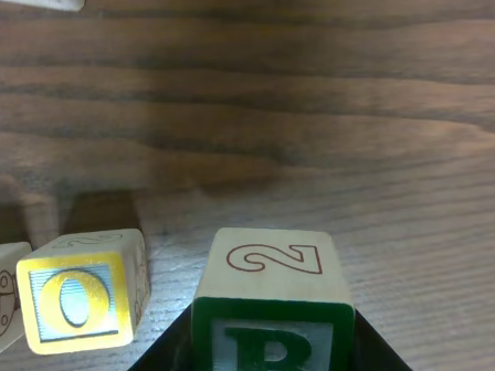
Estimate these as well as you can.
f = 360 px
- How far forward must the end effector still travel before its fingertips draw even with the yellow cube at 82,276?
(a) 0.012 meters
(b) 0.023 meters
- (a)
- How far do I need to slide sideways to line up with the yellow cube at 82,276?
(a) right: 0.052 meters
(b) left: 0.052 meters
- (b)
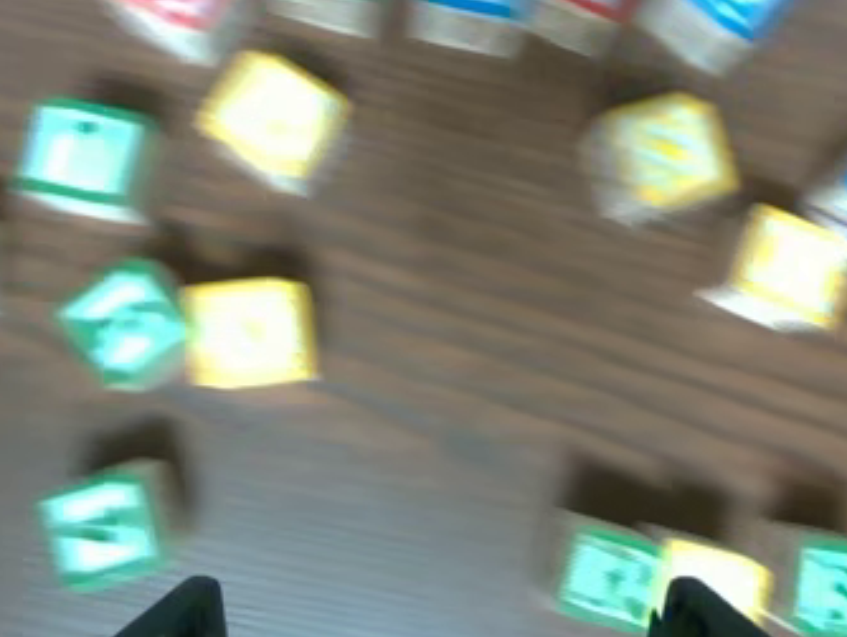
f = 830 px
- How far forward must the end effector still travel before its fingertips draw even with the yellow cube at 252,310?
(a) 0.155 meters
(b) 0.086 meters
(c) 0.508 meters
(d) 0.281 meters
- (a)
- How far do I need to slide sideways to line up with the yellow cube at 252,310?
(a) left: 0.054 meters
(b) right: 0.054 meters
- (a)
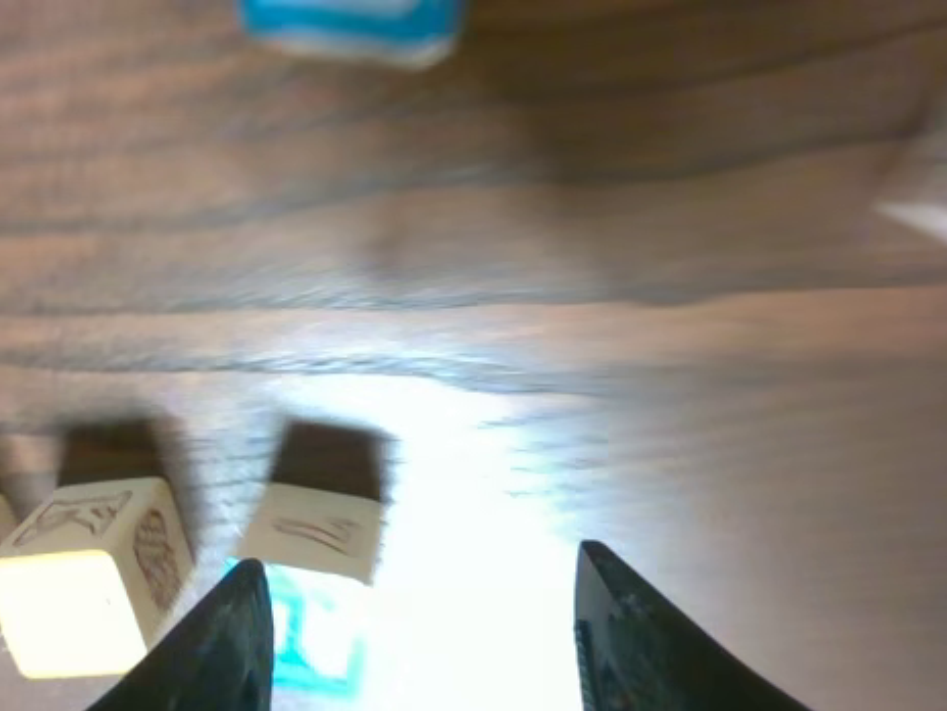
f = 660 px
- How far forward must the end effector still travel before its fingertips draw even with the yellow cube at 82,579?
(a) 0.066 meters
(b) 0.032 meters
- (b)
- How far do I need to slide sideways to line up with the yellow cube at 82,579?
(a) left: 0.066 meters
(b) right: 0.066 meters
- (a)
